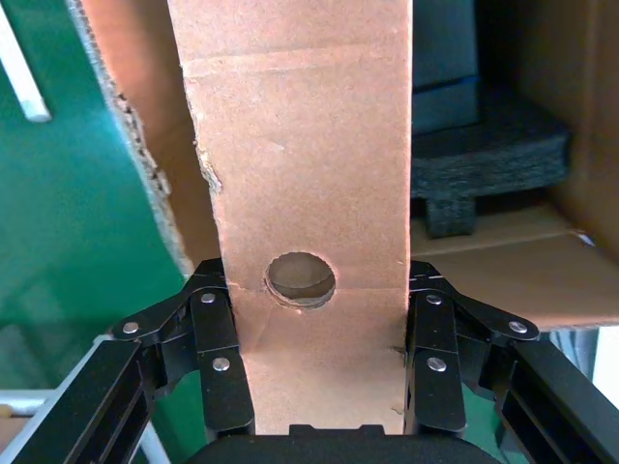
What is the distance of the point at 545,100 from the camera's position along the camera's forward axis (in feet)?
1.31

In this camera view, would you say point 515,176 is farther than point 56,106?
No

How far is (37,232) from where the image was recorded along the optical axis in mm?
941

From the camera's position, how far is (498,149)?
0.37 m

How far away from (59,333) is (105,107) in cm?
68.5

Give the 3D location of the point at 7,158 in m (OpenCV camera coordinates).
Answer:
(-0.645, -0.158, 0.848)

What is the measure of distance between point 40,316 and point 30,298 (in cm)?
6.4

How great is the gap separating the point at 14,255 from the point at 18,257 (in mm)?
13

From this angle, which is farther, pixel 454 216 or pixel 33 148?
pixel 33 148

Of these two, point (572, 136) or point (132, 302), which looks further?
point (132, 302)

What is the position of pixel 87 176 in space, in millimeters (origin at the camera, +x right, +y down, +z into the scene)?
(-472, -118, 861)

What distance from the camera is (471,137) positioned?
0.39 meters

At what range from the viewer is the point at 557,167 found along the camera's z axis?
1.219ft

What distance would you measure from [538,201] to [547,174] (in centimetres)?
5.3

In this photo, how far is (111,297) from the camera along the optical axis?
3.355 ft

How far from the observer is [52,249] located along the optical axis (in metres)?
0.96

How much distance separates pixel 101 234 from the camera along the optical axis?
932mm
